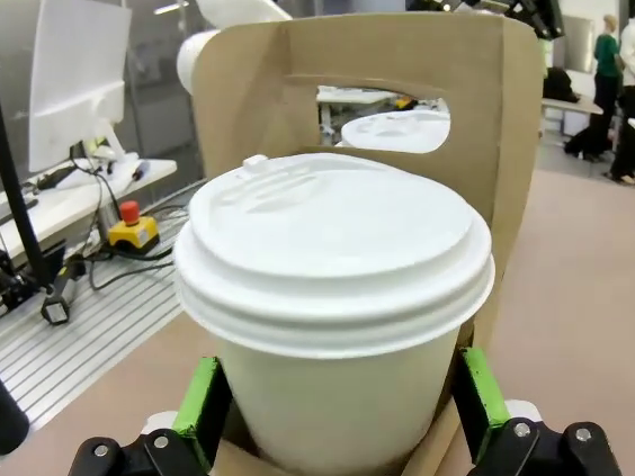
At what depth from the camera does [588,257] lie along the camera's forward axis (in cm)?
40.1

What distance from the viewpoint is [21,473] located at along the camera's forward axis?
0.193 metres

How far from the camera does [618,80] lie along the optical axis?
3240 mm

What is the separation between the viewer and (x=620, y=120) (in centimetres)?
332.7

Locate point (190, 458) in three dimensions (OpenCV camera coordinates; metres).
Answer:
(-0.030, 0.052, 0.084)

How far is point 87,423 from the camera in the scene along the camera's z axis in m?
0.240

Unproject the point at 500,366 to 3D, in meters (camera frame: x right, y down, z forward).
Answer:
(0.136, 0.094, 0.273)

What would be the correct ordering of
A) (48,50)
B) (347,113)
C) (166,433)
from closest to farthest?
(166,433) → (48,50) → (347,113)

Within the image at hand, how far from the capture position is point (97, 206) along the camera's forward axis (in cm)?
75.0

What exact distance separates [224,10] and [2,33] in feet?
8.633

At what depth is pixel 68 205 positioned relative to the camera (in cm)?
75.8

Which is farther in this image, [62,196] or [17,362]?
[62,196]

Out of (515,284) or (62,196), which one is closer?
(515,284)

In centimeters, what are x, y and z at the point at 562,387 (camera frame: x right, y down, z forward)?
(17.5, 10.5, 24.3)

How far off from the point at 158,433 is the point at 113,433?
191 millimetres

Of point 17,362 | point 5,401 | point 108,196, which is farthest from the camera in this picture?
point 108,196

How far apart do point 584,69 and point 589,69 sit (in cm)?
7.1

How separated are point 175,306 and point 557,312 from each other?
515 millimetres

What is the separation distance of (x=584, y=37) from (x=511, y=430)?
21.292ft

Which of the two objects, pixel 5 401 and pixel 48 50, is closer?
pixel 5 401

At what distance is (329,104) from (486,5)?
1918mm

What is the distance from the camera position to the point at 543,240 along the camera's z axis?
1.458 ft

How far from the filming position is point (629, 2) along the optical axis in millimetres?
3927
